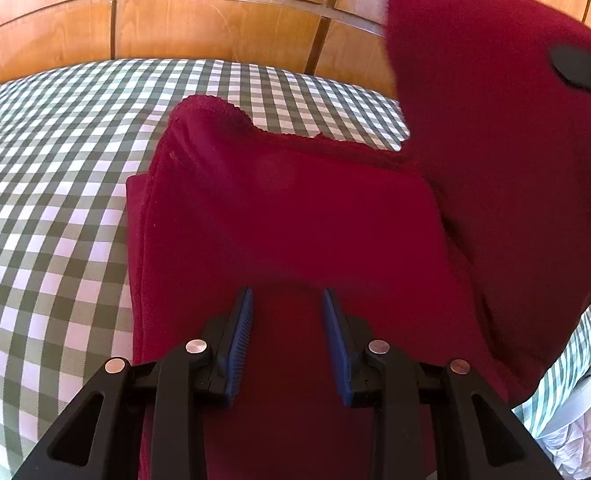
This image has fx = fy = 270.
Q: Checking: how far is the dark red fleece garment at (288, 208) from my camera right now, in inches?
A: 6.2 in
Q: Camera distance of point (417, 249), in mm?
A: 165 mm
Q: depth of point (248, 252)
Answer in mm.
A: 140 mm
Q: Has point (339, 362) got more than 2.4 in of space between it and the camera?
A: yep
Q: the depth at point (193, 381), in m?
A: 0.065 m
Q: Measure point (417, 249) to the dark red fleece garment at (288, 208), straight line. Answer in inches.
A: 3.4 in
